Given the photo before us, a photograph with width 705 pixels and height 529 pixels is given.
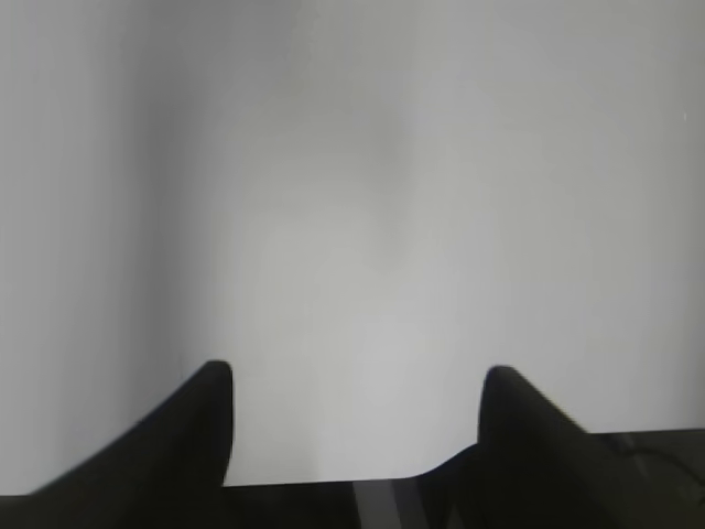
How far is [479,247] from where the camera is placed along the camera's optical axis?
336 mm

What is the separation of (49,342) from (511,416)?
320 millimetres

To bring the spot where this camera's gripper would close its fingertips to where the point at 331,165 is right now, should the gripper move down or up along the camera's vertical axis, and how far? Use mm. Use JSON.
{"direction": "up", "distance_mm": 80}

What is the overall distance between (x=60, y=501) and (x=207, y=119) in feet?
0.913

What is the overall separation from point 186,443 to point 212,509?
0.025 metres

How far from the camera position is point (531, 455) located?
91 mm

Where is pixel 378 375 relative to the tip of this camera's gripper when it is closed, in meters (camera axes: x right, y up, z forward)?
(0.014, -0.050, 0.224)

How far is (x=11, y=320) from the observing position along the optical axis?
333mm

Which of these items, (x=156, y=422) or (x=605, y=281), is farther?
(x=605, y=281)

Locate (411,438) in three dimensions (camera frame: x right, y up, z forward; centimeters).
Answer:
(3.8, -12.3, 35.0)

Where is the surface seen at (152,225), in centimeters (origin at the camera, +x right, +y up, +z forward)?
(-12.1, 1.3, 32.8)

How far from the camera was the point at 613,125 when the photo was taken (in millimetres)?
329

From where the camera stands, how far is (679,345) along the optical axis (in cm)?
34.8

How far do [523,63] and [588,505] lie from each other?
0.974ft

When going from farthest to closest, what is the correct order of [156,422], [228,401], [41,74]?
[41,74], [228,401], [156,422]

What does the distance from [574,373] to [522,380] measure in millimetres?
267

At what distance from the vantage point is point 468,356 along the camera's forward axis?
1.131 ft

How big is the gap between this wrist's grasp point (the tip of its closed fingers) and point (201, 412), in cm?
3.8

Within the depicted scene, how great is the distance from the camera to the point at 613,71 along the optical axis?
0.325 meters

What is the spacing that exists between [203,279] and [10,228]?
11.6cm

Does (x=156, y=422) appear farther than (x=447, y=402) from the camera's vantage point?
No

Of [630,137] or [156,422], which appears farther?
[630,137]

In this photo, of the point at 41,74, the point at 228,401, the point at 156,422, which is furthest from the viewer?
the point at 41,74

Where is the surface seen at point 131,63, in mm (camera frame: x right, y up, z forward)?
(-128, 106, 316)

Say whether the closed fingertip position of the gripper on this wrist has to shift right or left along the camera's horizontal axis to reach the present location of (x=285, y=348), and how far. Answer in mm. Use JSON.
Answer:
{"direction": "left", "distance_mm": 44}

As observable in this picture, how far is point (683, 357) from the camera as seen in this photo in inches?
13.73

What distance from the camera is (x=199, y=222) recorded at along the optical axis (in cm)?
32.9
